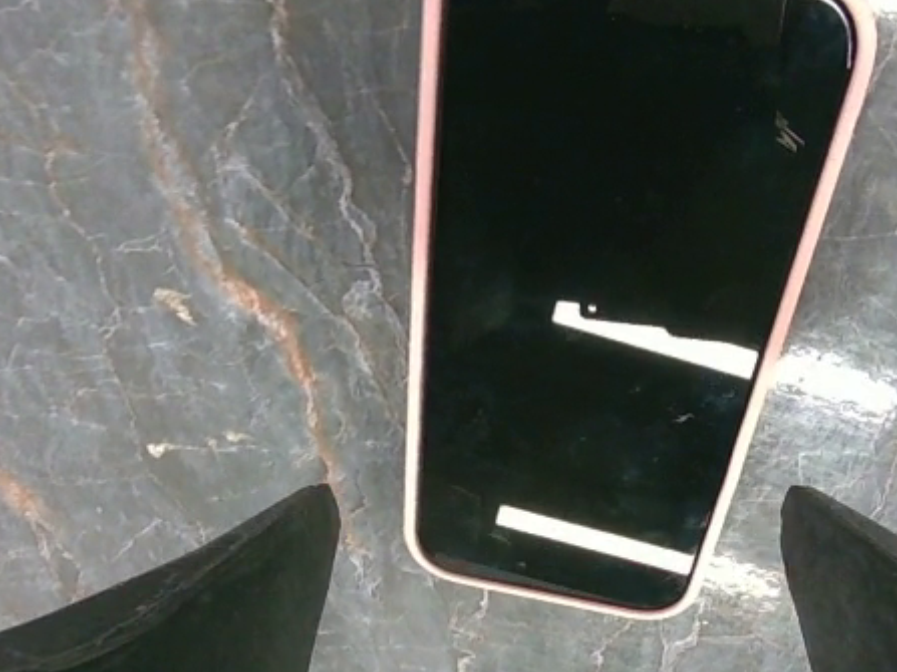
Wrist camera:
<question>Where is the phone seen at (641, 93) left-right relative to the gripper fingers, and how far? Write numbers in words.</question>
<answer>Fifteen millimetres right.</answer>
<question>How far should the end effector advance along its axis to be level with the phone? Write numbers in words.</question>
<answer>Forty-seven millimetres.</answer>
